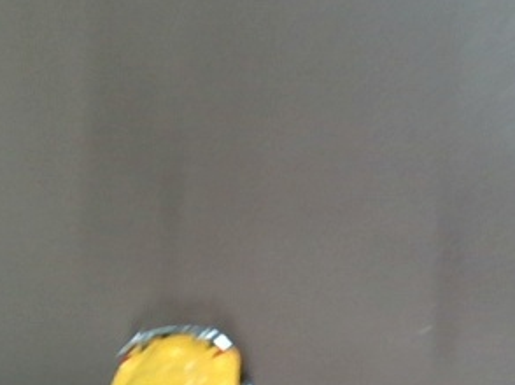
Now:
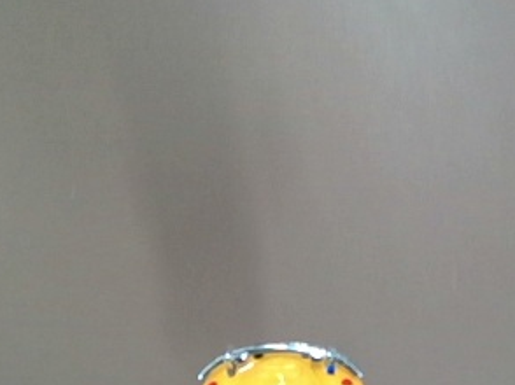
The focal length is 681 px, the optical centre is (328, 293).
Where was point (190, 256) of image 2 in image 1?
[74, 177]
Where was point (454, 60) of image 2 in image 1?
out of view
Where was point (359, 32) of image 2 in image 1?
out of view
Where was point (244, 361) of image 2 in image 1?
moved
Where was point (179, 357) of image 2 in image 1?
[24, 312]
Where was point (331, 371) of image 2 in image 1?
moved
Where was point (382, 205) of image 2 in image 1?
[358, 179]
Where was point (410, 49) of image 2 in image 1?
out of view
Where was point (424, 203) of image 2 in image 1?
[420, 194]
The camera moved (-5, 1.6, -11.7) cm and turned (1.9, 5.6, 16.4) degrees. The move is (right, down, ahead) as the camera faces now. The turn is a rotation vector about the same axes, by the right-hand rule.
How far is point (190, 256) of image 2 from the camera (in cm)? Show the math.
In image 1: (74, 177)
Lens distortion: small
Corrected for the turn = (74, 177) rotated by (-1.9, -5.6, -16.4) degrees = (-24, 284)
Shift in x = -24 − 190 = -214 px
Pixels from centre = -24 − 328 = -352 px
Depth = (focal length × move right − pixels from centre × move ahead) / shift = (681 × (-5) − (-352) × (-11.7)) / (-214) = (-3405 − 4118.4) / (-214) = -7523.4 / (-214) = 35.2 cm
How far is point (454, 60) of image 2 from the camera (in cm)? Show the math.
In image 1: out of view, so can't triangulate
Depth by eye ≈ 34.3 cm
